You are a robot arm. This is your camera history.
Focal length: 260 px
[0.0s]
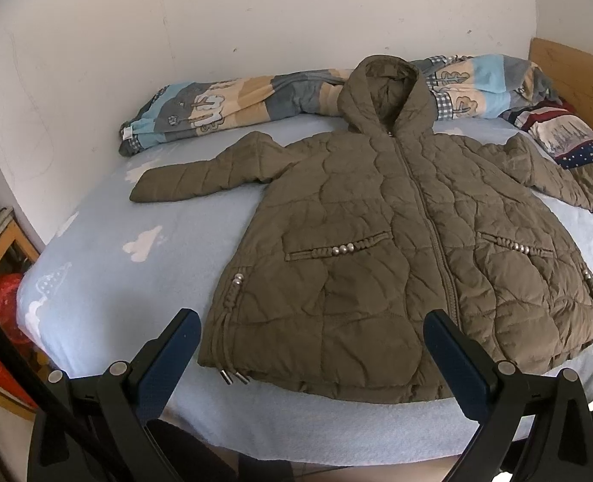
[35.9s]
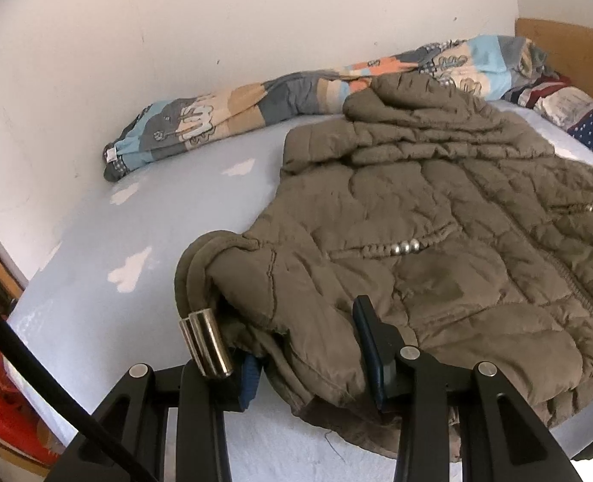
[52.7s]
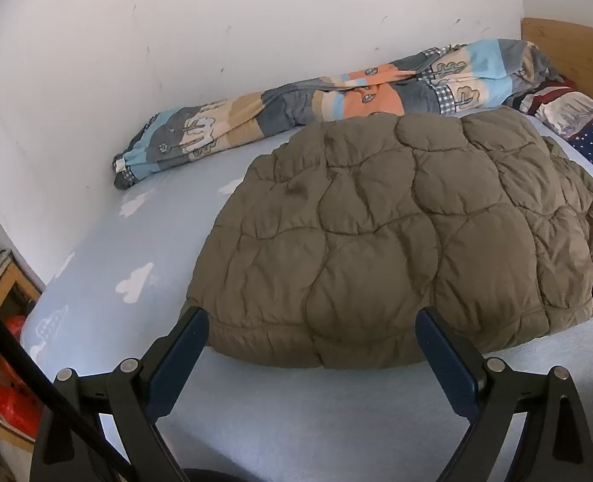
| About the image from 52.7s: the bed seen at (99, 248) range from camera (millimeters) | 559 |
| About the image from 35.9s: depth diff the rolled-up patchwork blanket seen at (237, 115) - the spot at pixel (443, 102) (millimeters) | 359 |
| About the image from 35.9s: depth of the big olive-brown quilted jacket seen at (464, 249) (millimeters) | 201 |
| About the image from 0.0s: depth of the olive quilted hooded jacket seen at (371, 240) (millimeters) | 328 |
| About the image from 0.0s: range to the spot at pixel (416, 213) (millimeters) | 348 |
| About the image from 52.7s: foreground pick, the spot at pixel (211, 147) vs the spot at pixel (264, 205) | spot at pixel (264, 205) |
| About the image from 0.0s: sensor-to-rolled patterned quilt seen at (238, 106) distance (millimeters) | 786 |
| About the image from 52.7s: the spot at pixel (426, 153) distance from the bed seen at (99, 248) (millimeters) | 740 |
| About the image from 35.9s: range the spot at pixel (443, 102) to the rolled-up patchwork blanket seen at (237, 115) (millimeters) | 577 |
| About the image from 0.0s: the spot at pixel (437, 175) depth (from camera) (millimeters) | 421 |
